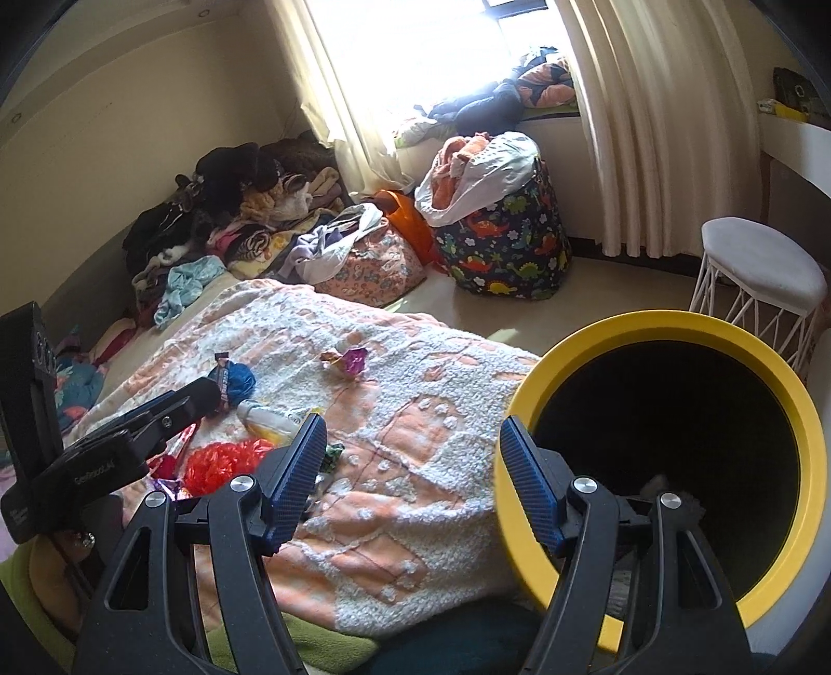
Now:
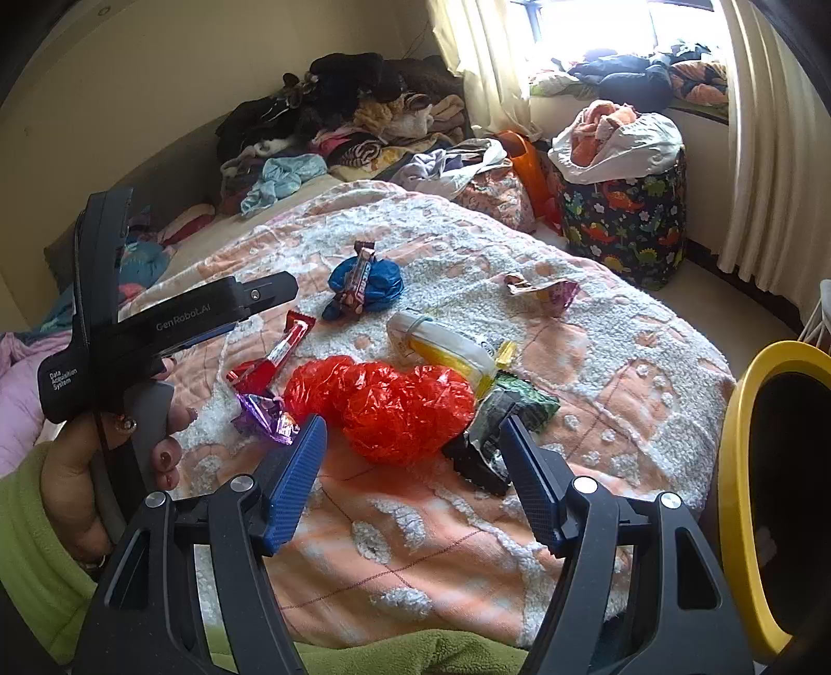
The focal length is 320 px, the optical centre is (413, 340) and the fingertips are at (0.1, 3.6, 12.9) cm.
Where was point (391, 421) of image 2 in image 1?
[224, 480]
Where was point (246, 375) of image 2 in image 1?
[157, 467]
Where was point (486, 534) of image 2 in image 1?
[295, 547]
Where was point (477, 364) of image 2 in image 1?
[284, 432]
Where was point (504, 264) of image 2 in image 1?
[325, 343]
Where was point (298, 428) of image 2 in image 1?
[190, 496]
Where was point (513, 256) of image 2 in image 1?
[334, 333]
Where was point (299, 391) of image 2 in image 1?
[191, 472]
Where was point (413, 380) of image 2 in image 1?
[239, 451]
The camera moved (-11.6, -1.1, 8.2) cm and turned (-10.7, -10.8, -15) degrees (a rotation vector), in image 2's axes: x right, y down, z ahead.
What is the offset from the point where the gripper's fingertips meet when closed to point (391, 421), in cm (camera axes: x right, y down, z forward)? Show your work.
In image 1: (224, 480)
Lens distortion: too large to triangulate
Estimated depth ≈ 16.5 cm
Right of the camera = (x − centre x) × depth ÷ focal length = (391 − 413) × 16.5 ÷ 320 = -1.1 cm
Down from the camera = (y − centre y) × depth ÷ focal length = (421 − 340) × 16.5 ÷ 320 = 4.2 cm
Offset = (right, down, depth) − fingertips = (-1.1, 4.2, 16.5) − (0.1, 3.6, 12.9) = (-1.2, 0.6, 3.6) cm
Would closing now pinch that exact spot? no
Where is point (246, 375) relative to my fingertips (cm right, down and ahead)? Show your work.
In image 1: (157, 467)
Lens distortion: too large to triangulate
Estimated depth ≈ 22.4 cm
Right of the camera ≈ -13.0 cm
Down from the camera ≈ 2.7 cm
Offset = (right, down, depth) − fingertips = (-13.0, 2.7, 22.4) − (0.1, 3.6, 12.9) = (-13.1, -0.9, 9.5) cm
Would closing now pinch that exact spot? no
